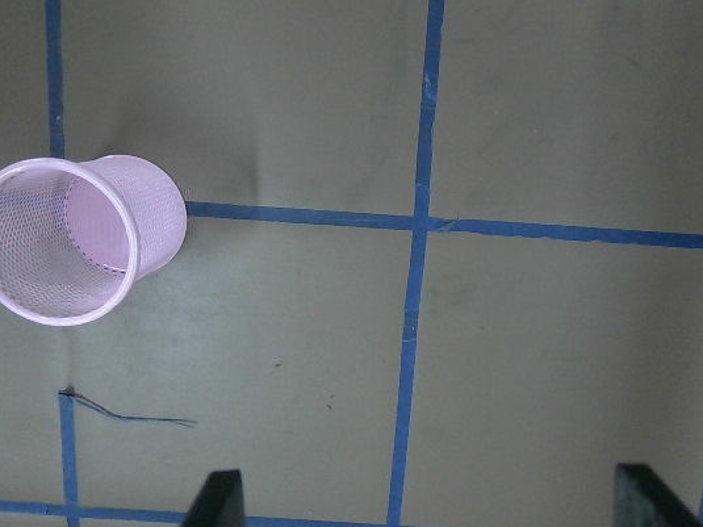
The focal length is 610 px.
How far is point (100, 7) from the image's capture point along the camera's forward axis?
0.40m

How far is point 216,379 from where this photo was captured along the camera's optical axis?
0.45 meters

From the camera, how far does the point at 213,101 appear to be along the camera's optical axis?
405 mm

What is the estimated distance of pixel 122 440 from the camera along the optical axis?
462 millimetres

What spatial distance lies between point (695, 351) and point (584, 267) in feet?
0.34

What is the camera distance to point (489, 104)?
15.61 inches

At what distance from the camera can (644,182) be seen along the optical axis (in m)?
0.40

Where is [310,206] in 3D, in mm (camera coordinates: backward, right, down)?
(-417, -28, -38)

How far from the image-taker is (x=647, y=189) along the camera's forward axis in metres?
0.40

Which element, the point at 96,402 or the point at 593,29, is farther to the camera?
the point at 96,402

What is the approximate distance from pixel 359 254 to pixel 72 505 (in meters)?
0.29

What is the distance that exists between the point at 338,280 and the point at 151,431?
18.1 centimetres

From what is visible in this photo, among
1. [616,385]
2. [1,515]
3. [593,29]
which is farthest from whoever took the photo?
[1,515]

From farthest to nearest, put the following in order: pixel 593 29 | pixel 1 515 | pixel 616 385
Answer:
pixel 1 515
pixel 616 385
pixel 593 29

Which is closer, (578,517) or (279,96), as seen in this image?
(279,96)

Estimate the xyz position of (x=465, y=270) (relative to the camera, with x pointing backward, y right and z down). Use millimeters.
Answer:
(-422, 79, 5)

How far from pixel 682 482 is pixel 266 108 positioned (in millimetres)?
409

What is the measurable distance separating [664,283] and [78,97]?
415 mm

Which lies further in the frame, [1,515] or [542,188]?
[1,515]

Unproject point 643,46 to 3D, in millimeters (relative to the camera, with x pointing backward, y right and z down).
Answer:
(-384, 187, -139)

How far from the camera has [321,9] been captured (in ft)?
1.27

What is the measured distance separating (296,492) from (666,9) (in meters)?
0.42

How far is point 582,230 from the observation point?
0.41m
